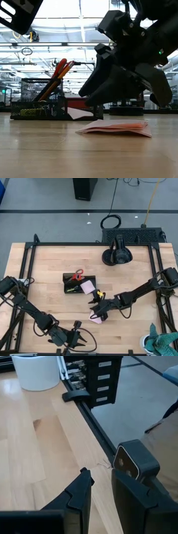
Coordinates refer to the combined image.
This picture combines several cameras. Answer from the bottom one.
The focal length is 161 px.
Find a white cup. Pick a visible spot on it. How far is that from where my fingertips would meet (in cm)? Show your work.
Where the fingertips would meet: at (99, 474), depth ≈ 11.0 cm
White cup: at (36, 370), depth ≈ 34.0 cm
Forward = object depth − fingertip depth = 34.0 − 11.0 = 23.0 cm
Right of the fingertips ≈ -11.3 cm
Down from the fingertips ≈ -18.2 cm
Distance = √(forward² + right² + down²) = √(23.0² + (-11.3)² + (-18.2)²) = 31.4 cm
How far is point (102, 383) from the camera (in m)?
0.556
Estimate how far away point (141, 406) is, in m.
1.607
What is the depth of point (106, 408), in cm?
158.7
